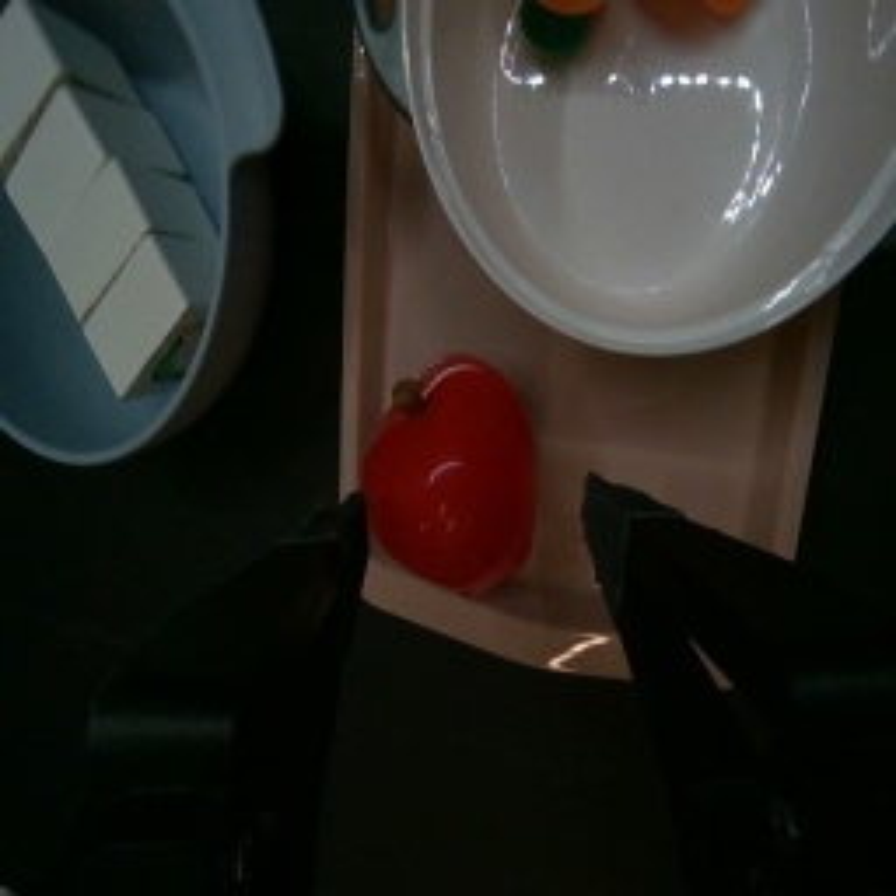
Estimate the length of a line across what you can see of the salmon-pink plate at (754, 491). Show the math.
Actual size ≈ 15.8 cm
Opposite edges: (344, 337), (816, 420)
Size in the image = √((816 - 344)² + (420 - 337)²) = 479 px
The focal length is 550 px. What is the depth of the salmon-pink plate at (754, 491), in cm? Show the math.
Depth = focal length × actual size / size in the image = 550 × 15.8 / 479 = 18.1 cm
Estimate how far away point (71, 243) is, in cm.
17.4
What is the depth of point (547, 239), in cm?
18.2
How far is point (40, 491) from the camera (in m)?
0.265
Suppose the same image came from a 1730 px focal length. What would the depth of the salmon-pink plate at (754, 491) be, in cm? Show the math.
Depth = focal length × actual size / size in the image = 1730 × 15.8 / 479 = 57.1 cm
